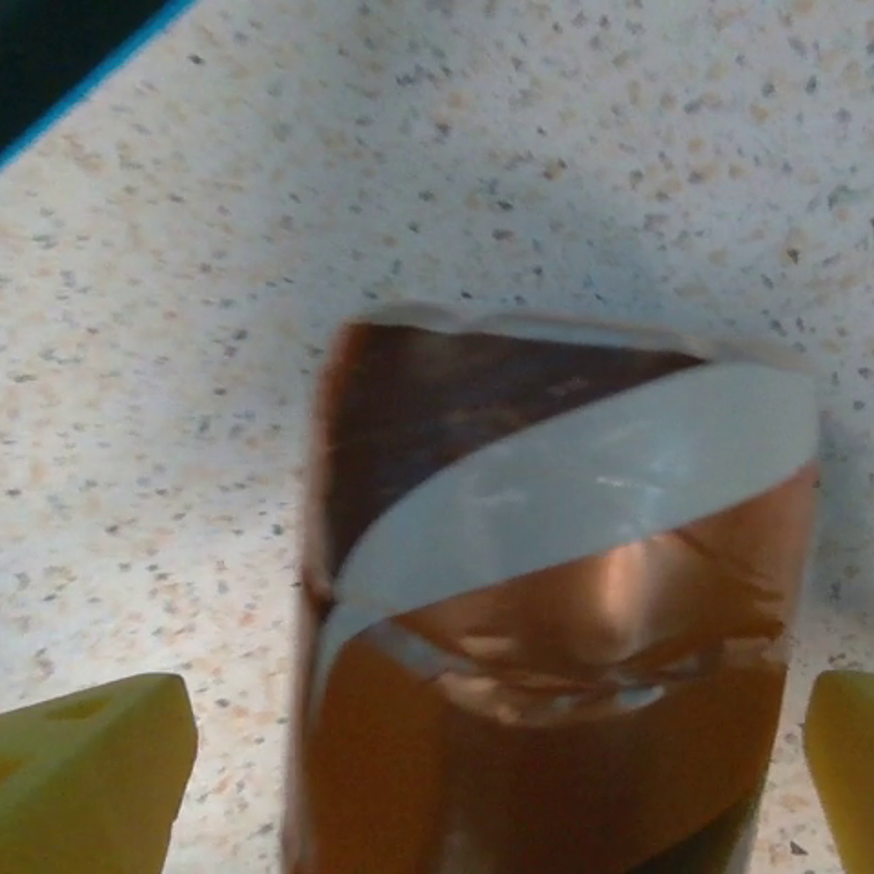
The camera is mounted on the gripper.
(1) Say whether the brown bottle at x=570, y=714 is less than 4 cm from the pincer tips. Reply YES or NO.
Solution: YES
